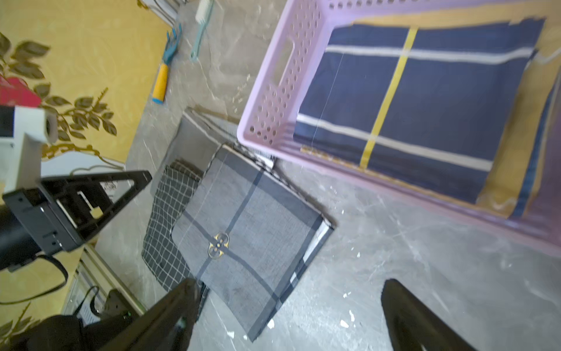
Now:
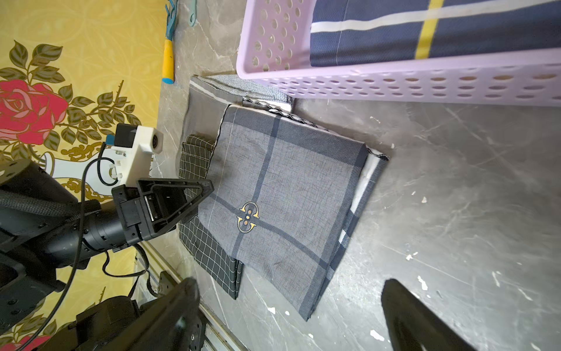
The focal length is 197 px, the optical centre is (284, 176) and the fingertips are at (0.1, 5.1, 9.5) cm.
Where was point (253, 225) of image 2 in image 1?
[221, 253]
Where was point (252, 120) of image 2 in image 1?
[239, 166]
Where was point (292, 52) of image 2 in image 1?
[280, 123]
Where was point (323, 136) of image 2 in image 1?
[293, 198]
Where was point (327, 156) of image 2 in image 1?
[293, 214]
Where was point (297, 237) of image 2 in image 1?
[257, 271]
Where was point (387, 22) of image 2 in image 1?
[347, 132]
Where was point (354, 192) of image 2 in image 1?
[308, 247]
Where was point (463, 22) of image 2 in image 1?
[388, 149]
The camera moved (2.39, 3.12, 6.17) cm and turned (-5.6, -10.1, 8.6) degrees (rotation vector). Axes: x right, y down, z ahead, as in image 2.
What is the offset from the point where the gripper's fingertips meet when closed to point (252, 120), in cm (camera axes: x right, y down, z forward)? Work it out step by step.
In image 1: (239, 166)
Lens distortion: small, but non-square pixels can throw off triangulation
Depth: about 26.7 cm
Right of the camera: about -4.5 cm
Down from the camera: about -7.0 cm
From the fingertips = (right, down, depth) - fingertips = (-4.5, -7.0, 26.7) - (0.1, 5.1, 9.5) = (-4.6, -12.1, 17.2) cm
Would the fingertips close on that exact spot? no
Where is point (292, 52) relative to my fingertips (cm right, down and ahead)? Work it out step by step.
In image 1: (280, 123)
Lens distortion: small, but non-square pixels can throw off triangulation
Depth: about 24.7 cm
Right of the camera: about 0.9 cm
Down from the camera: about -14.5 cm
From the fingertips = (right, down, depth) - fingertips = (0.9, -14.5, 24.7) - (0.1, 5.1, 9.5) = (0.8, -19.6, 15.2) cm
Would the fingertips close on that exact spot? no
